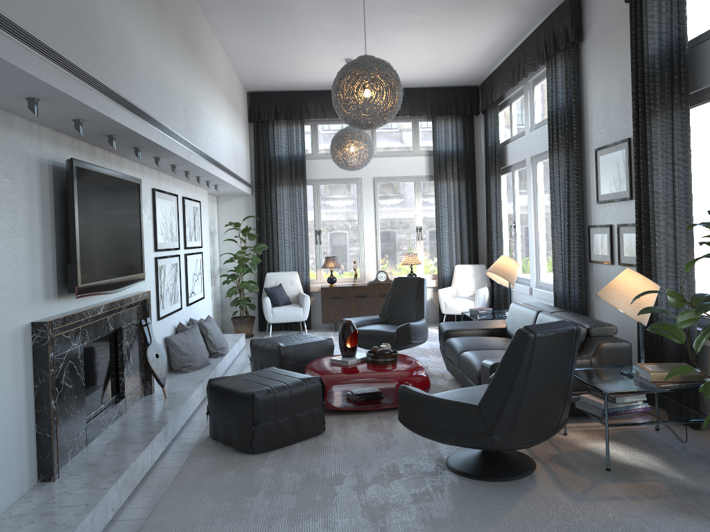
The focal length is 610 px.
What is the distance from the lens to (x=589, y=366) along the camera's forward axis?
389cm

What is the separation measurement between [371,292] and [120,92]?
5.37 meters

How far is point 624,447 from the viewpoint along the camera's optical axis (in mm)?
3516

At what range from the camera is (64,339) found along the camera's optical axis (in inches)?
126

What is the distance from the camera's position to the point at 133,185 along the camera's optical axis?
4160 millimetres

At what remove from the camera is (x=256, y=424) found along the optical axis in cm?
361

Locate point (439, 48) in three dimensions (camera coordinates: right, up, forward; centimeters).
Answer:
(93, 213, 677)

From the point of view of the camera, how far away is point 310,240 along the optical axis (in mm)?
8603

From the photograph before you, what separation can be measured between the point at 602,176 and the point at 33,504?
453cm

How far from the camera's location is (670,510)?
2712 millimetres

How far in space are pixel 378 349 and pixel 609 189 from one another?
89.5 inches

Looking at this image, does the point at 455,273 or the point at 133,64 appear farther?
the point at 455,273

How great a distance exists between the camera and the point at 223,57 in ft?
21.4

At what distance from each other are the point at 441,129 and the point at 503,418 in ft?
20.1

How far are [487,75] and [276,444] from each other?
5.95m

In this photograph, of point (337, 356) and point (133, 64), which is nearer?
point (133, 64)

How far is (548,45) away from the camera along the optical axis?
5786 mm

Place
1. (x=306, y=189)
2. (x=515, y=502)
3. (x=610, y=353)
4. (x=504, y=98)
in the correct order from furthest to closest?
1. (x=306, y=189)
2. (x=504, y=98)
3. (x=610, y=353)
4. (x=515, y=502)

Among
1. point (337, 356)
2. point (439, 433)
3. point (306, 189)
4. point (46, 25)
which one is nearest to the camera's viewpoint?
point (46, 25)

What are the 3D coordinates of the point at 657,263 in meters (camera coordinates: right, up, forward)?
(2.03, -0.15, 4.13)

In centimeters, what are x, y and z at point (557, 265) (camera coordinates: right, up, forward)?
(193, -23, 585)

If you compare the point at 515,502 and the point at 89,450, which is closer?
the point at 515,502

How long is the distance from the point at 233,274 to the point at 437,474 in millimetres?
5282
